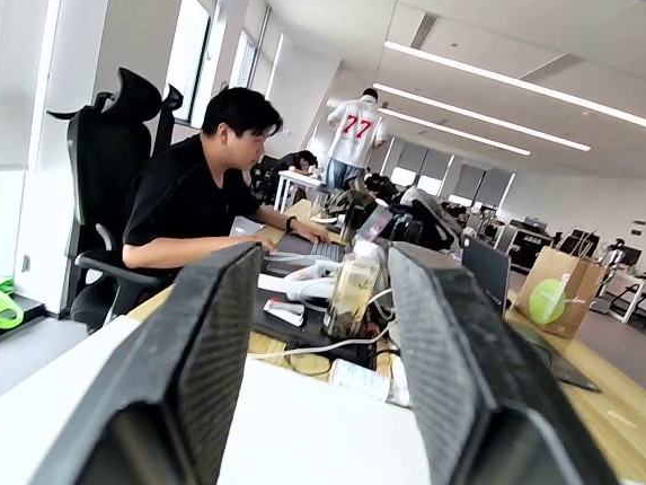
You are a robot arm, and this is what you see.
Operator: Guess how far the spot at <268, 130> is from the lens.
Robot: 1.072 m.
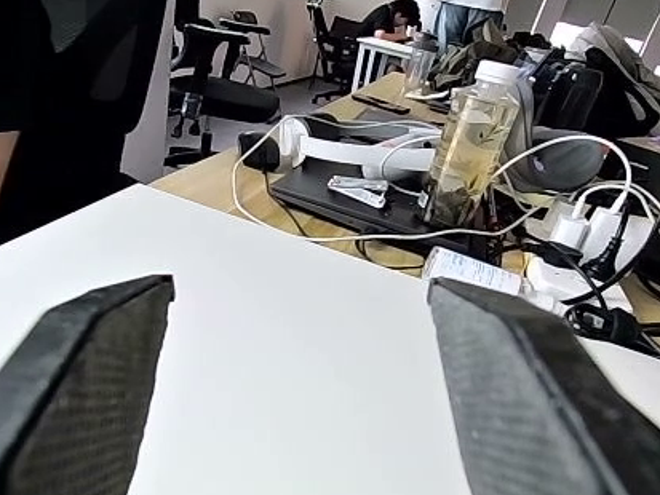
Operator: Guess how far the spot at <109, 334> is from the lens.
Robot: 0.068 m.
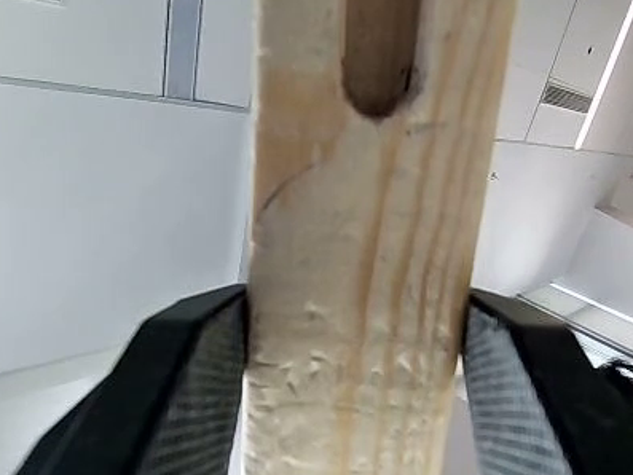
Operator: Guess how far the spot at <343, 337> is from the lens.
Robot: 0.088 m.
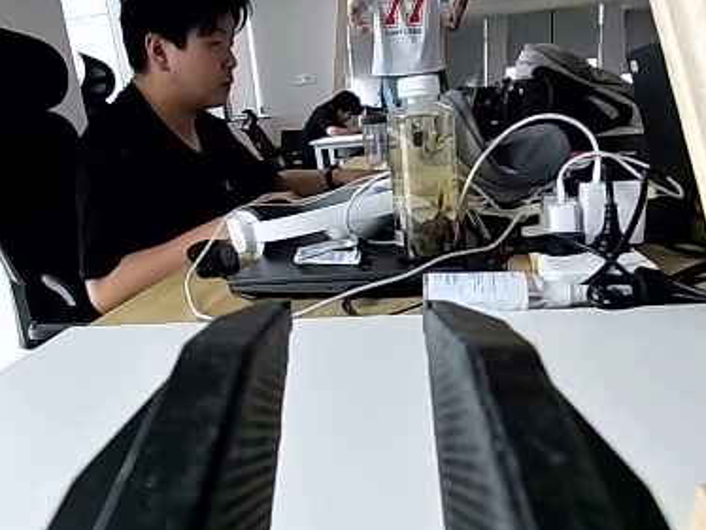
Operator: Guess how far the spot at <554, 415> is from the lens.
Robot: 0.063 m.
